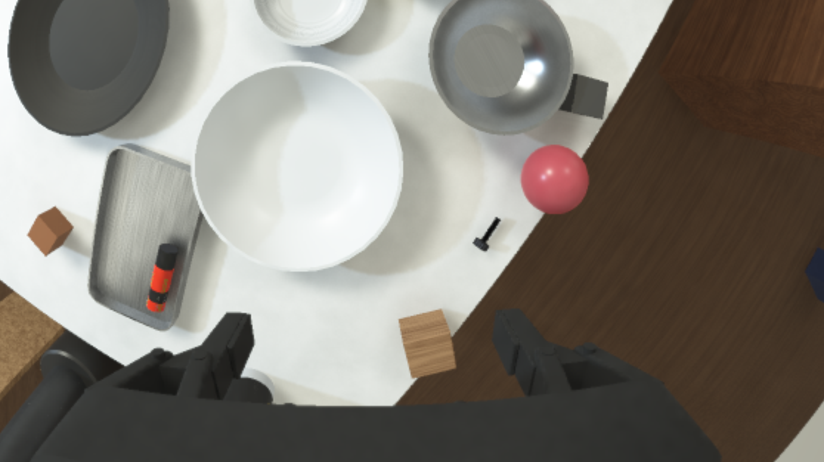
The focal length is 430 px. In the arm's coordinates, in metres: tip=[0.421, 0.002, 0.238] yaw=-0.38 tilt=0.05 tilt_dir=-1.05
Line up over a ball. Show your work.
Ball: at (554, 179)
Where the gripper would land: (361, 194)
Error right in the image ~ 0.142 m
Error up in the image ~ 0.021 m
Image right, in the arm's axes = (cos(yaw), sin(yaw)) = (cos(-0.38), sin(-0.38)) = (0.929, -0.371)
Image up, in the arm's axes = (-sin(yaw), cos(yaw)) = (0.371, 0.929)
Move = error right * image right + error up * image up = 0.142 * (0.929, -0.371) + 0.021 * (0.371, 0.929) = (0.140, -0.033) m
Goal = tip + move = (0.421, 0.002) + (0.140, -0.033) = (0.561, -0.031) m
Length of the move = sqrt(0.140**2 + (-0.033)**2) = 0.144 m
Lined up already (within 0.02 m)? 0.144 >= 0.02, so no
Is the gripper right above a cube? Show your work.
Cube: at (585, 96)
Where the gripper would land: (361, 194)
Error right in the image ~ 0.177 m
Error up in the image ~ 0.085 m
Image right, in the arm's axes = (cos(yaw), sin(yaw)) = (cos(-0.38), sin(-0.38)) = (0.929, -0.371)
Image up, in the arm's axes = (-sin(yaw), cos(yaw)) = (0.371, 0.929)
Move = error right * image right + error up * image up = 0.177 * (0.929, -0.371) + 0.085 * (0.371, 0.929) = (0.196, 0.013) m
Goal = tip + move = (0.421, 0.002) + (0.196, 0.013) = (0.617, 0.015) m
Length of the move = sqrt(0.196**2 + 0.013**2) = 0.196 m
Lined up (within 0.02 m)? 0.196 >= 0.02, so no
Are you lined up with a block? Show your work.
Block: at (427, 343)
Where the gripper would land: (361, 194)
Error right in the image ~ 0.053 m
Error up in the image ~ -0.123 m
Image right, in the arm's axes = (cos(yaw), sin(yaw)) = (cos(-0.38), sin(-0.38)) = (0.929, -0.371)
Image up, in the arm's axes = (-sin(yaw), cos(yaw)) = (0.371, 0.929)
Move = error right * image right + error up * image up = 0.053 * (0.929, -0.371) + (-0.123) * (0.371, 0.929) = (0.004, -0.134) m
Goal = tip + move = (0.421, 0.002) + (0.004, -0.134) = (0.425, -0.132) m
Length of the move = sqrt(0.004**2 + (-0.134)**2) = 0.134 m
Lined up (within 0.02 m)? 0.134 >= 0.02, so no
